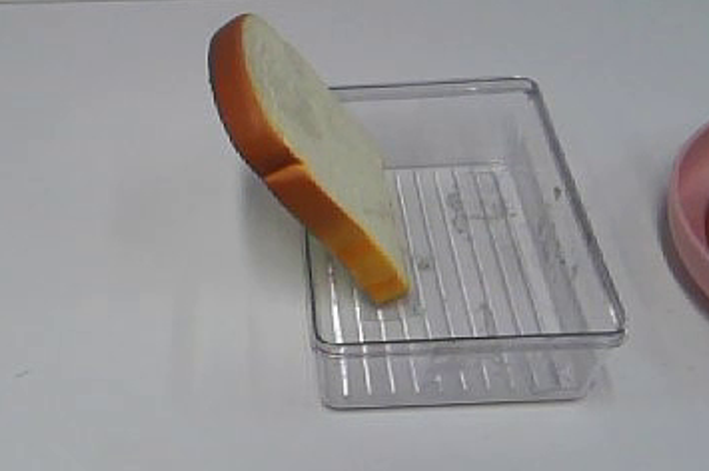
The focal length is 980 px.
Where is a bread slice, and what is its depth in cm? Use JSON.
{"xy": [286, 122], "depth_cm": 43.6}
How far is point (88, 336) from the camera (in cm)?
49.0
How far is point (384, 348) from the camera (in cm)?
42.2
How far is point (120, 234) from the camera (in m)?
0.538
